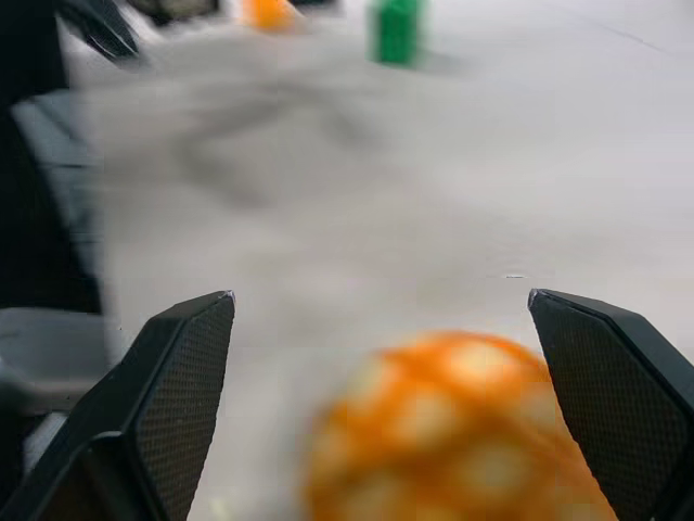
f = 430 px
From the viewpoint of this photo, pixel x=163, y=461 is 2.5 inches away.
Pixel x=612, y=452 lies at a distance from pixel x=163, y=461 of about 2.9 inches.
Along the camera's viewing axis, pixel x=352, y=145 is 9.9 inches out.
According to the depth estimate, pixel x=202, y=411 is 3.1 inches from the camera.
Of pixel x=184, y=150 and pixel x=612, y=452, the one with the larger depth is pixel x=184, y=150.
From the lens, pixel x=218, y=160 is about 9.9 inches away.
